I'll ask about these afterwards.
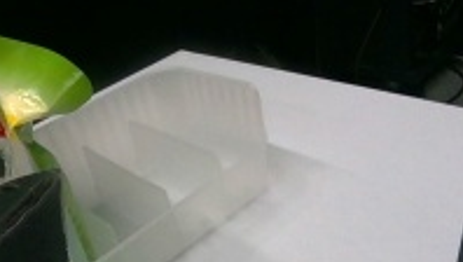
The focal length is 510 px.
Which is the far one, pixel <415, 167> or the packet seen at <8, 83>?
pixel <415, 167>
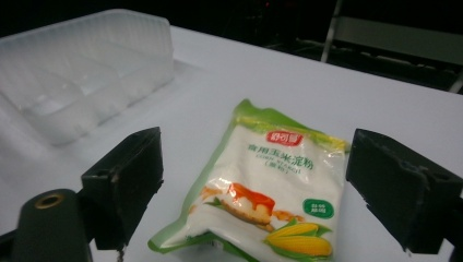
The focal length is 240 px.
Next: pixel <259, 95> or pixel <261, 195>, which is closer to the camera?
pixel <261, 195>
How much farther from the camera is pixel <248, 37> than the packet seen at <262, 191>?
approx. 168.5 centimetres
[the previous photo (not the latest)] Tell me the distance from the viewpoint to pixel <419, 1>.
approx. 184.5 centimetres
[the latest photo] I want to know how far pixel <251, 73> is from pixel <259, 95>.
approx. 7.2 centimetres
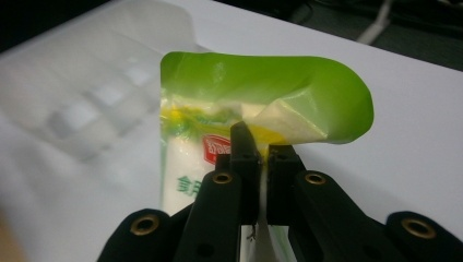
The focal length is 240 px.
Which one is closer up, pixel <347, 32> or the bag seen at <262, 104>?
the bag seen at <262, 104>
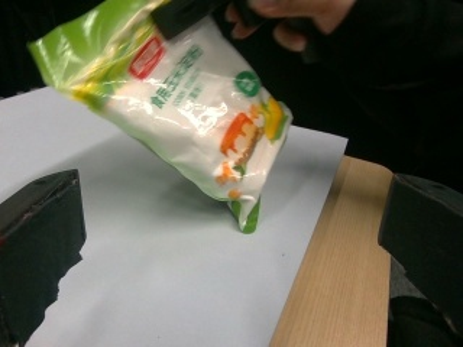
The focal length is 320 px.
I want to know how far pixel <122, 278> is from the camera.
approx. 21.7 centimetres
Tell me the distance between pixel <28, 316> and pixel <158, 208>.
approx. 22.6 centimetres
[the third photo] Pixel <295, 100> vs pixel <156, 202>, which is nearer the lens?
pixel <295, 100>
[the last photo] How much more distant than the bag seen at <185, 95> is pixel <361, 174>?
approx. 17.1 centimetres
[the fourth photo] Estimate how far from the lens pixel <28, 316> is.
approx. 6.2 centimetres
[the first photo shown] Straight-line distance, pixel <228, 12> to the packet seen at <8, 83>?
approx. 151.7 centimetres
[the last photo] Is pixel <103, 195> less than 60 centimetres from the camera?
yes
